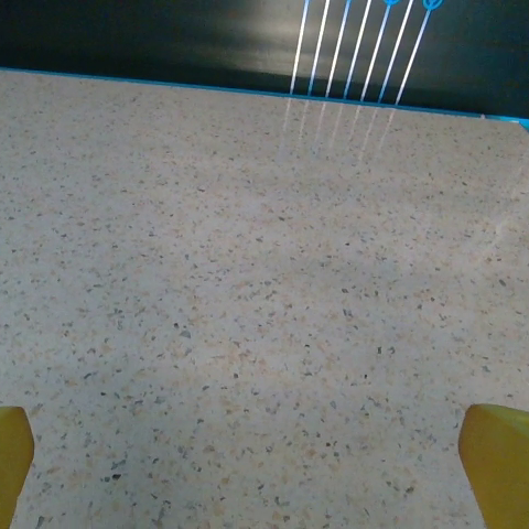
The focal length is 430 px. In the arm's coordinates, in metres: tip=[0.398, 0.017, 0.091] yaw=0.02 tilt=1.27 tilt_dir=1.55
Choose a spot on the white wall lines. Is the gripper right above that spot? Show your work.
White wall lines: at (360, 33)
Going straight down, the gripper lands: below the picture
Error right in the picture ≈ 0.117 m
Error up in the picture ≈ 0.403 m
Picture right, in the arm's axes = (cos(yaw), sin(yaw)) = (cos(0.02), sin(0.02)) = (1.000, 0.020)
Picture up, in the arm's axes = (-sin(yaw), cos(yaw)) = (-0.020, 1.000)
Move = error right × picture right + error up × picture up = 0.117 × (1.000, 0.020) + 0.403 × (-0.020, 1.000) = (0.109, 0.405) m
Goal = tip + move = (0.398, 0.017) + (0.109, 0.405) = (0.507, 0.422) m
Length of the move = √(0.109² + 0.405²) = 0.419 m
Lined up (within 0.02 m)? 0.419 ≥ 0.02, so no
